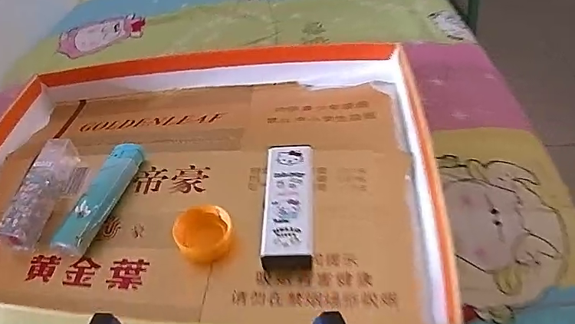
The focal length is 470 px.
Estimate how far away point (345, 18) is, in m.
0.429
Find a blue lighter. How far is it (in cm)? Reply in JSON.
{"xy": [96, 203], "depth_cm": 26.7}
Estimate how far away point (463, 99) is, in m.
0.304
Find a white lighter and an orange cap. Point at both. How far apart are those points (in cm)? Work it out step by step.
White lighter: pixel (289, 205), depth ≈ 23.9 cm
Orange cap: pixel (203, 234), depth ≈ 24.8 cm
Gap across the image ≈ 4.7 cm
Depth gap = 24.8 - 23.9 = 0.9 cm
Total distance = √(gap across the image² + depth gap²) = √(4.7² + 0.9²) = 4.8 cm
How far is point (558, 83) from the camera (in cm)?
113.3
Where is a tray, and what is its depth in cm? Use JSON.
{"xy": [425, 157], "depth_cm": 23.1}
